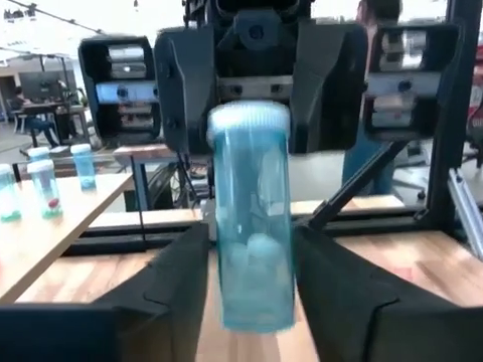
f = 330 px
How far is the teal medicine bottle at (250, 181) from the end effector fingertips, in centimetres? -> Around 2.3 cm.
